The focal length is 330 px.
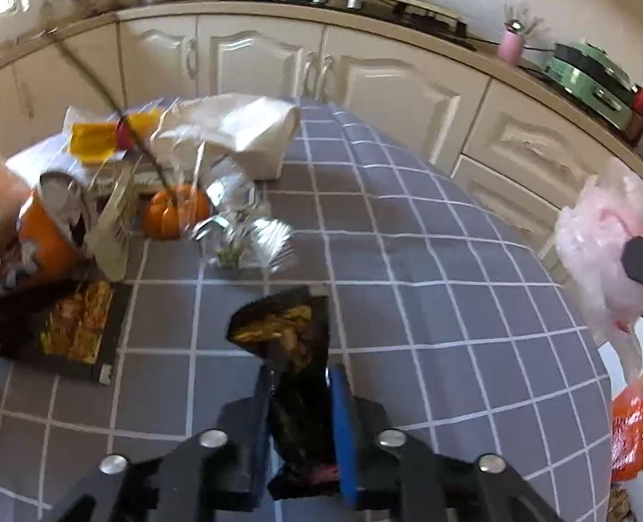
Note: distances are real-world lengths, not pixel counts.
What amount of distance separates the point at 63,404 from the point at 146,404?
43mm

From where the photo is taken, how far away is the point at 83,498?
0.043 m

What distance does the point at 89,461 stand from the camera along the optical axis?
0.290ft

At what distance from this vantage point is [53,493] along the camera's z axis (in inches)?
2.87

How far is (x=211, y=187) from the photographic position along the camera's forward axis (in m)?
0.185

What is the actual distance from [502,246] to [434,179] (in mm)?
80

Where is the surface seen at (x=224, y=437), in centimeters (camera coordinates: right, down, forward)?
(-2.4, 4.4, 7.2)

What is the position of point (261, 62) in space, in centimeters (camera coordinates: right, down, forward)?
(-15.7, -56.2, 79.5)

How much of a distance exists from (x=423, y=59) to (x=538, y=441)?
30.31 inches

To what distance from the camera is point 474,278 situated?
0.619ft

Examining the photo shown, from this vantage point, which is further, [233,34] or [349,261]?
[233,34]

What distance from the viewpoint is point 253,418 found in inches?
3.27

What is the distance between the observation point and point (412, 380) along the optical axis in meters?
0.139

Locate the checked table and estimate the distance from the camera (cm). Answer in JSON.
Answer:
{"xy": [431, 310], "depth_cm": 16.8}

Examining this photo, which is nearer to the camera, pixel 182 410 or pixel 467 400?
pixel 182 410

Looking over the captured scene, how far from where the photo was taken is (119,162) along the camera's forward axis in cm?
22.2

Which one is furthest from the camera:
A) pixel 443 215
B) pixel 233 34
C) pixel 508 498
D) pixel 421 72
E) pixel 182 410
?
pixel 233 34
